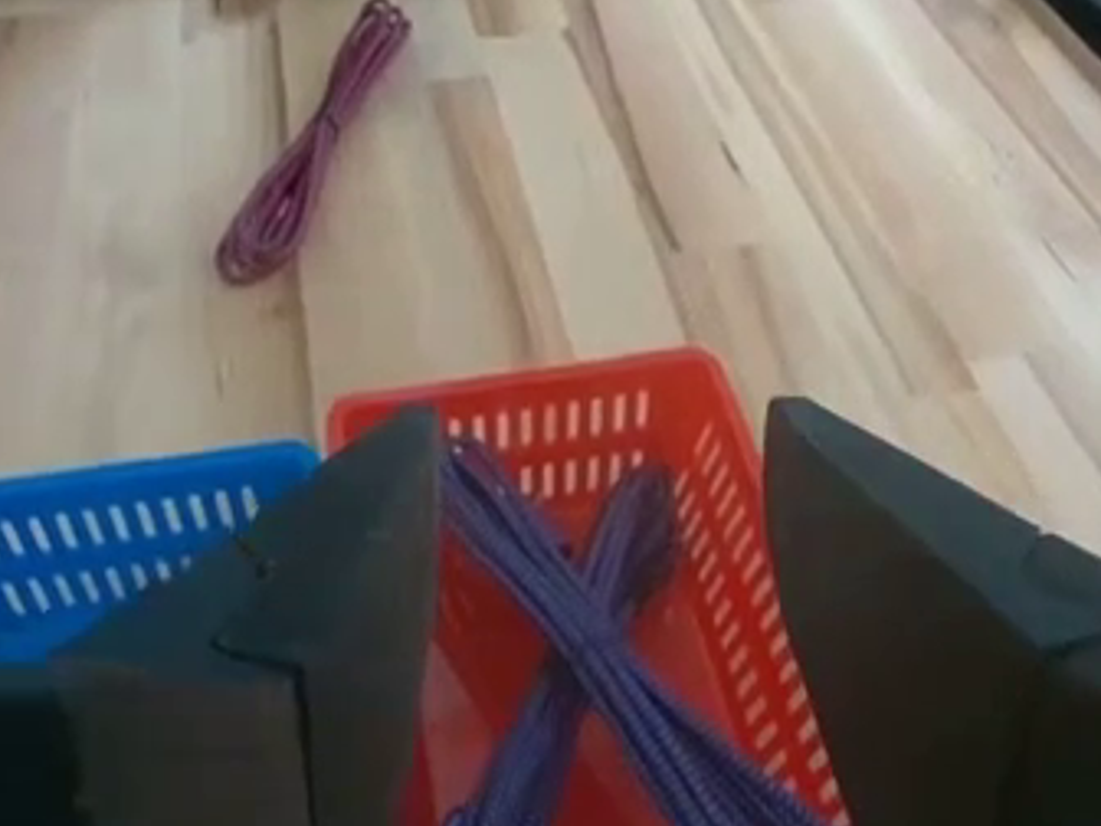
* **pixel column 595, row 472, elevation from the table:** 17 mm
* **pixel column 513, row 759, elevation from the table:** 41 mm
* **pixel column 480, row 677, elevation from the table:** 0 mm
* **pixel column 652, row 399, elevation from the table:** 44 mm
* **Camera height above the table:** 303 mm
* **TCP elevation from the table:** 210 mm
